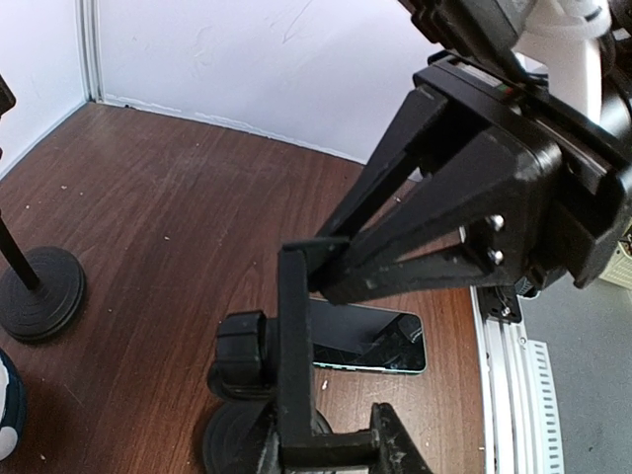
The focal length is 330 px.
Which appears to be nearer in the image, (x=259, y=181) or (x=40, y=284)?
(x=40, y=284)

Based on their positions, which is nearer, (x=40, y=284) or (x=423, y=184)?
(x=423, y=184)

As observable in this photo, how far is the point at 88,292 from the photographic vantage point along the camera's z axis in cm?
28.1

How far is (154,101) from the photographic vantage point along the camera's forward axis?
1.815ft

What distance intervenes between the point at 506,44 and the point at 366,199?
0.067 metres

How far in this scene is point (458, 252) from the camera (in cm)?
12.2

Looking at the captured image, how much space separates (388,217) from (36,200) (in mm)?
465

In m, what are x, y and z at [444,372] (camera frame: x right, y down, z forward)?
(0.131, 0.137, 0.330)

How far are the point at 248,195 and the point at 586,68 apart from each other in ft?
1.315

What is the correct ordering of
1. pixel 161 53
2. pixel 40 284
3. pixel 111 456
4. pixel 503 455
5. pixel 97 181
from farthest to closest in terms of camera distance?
pixel 161 53, pixel 97 181, pixel 503 455, pixel 40 284, pixel 111 456

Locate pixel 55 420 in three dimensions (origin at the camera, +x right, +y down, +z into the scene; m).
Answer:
(-0.235, 0.151, 0.197)

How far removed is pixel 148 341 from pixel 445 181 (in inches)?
11.43

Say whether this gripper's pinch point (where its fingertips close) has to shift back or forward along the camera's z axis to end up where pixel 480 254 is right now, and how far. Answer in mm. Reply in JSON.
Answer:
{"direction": "forward", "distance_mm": 25}

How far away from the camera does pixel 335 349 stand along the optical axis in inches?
12.38

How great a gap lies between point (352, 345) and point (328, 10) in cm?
46.2

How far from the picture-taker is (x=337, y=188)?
47.9 centimetres

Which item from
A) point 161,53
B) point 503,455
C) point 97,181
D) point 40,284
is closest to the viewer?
point 40,284

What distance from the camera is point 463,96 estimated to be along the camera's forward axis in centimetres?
9.6

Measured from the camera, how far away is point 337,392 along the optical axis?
291 millimetres

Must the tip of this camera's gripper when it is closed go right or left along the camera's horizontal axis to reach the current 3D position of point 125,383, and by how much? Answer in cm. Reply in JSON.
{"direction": "left", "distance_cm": 17.7}

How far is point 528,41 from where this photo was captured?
0.074 m

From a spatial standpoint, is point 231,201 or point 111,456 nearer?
point 111,456

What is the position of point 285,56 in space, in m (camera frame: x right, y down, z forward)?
(-0.063, -0.309, 0.478)

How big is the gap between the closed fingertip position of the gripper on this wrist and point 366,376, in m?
0.232

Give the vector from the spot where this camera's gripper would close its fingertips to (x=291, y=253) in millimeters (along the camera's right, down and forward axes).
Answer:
(-12, -51, 16)

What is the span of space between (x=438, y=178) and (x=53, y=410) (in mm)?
337

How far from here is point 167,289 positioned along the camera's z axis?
312 millimetres
